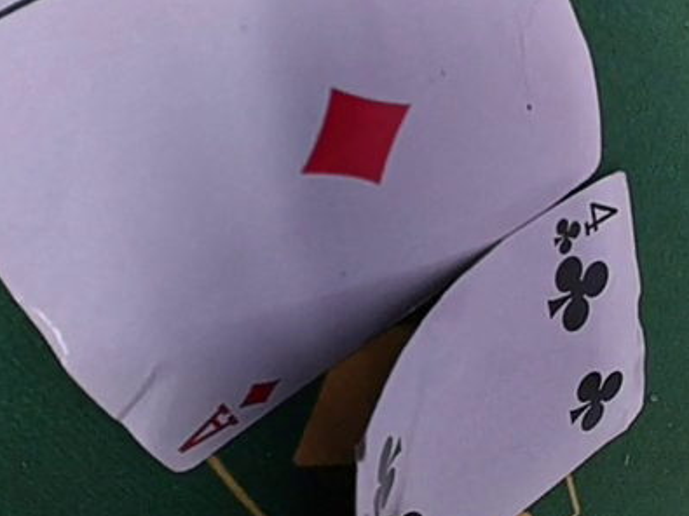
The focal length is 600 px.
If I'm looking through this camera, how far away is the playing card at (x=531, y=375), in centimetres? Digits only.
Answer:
10.1
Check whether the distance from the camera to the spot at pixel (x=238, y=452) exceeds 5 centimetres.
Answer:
yes
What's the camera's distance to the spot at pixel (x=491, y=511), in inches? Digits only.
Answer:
4.3
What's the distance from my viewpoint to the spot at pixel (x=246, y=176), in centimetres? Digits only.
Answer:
7.0
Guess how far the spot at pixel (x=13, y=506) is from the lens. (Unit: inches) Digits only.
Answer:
2.7
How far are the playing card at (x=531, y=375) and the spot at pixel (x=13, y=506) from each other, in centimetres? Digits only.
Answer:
8.6
